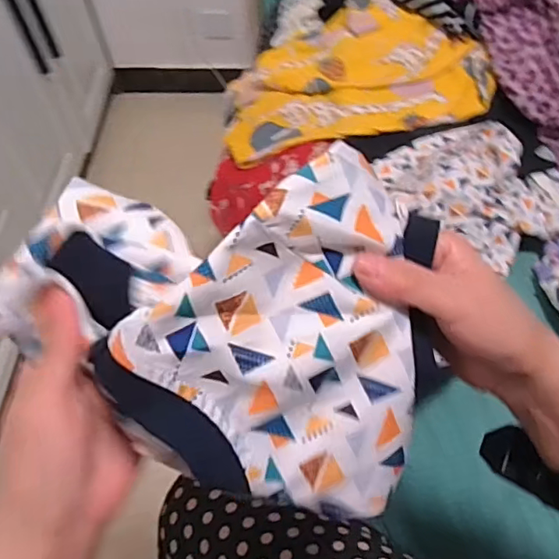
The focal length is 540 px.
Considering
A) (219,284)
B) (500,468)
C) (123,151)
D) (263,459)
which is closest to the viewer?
(219,284)

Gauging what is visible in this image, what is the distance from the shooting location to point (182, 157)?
1706 millimetres

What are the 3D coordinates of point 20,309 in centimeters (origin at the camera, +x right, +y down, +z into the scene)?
(-12.1, 1.2, 29.0)

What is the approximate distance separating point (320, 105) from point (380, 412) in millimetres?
675

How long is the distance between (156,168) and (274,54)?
82.4 centimetres

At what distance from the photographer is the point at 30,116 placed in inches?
51.29

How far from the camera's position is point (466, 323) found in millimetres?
263

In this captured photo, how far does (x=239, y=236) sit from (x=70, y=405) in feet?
0.418

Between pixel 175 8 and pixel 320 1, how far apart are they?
737mm

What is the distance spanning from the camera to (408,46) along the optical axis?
81.1 centimetres

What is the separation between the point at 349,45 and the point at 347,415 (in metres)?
0.732

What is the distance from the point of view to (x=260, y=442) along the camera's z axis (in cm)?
28.1

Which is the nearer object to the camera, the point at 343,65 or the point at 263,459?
the point at 263,459

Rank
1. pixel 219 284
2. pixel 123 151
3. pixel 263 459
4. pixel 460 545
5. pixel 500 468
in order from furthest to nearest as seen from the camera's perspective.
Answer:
pixel 123 151
pixel 460 545
pixel 500 468
pixel 263 459
pixel 219 284

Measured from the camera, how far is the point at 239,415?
10.90 inches

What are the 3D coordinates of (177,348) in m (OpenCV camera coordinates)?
(-0.043, 0.029, 0.256)

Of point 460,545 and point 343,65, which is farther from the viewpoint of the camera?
point 343,65

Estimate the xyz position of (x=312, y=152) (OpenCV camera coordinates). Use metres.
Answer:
(0.056, -0.203, 0.840)

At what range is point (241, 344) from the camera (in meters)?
0.264

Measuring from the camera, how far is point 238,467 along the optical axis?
277 millimetres

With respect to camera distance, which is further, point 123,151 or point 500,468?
point 123,151

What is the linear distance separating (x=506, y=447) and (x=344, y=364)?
0.469ft

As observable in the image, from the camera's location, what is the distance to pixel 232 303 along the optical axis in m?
0.259
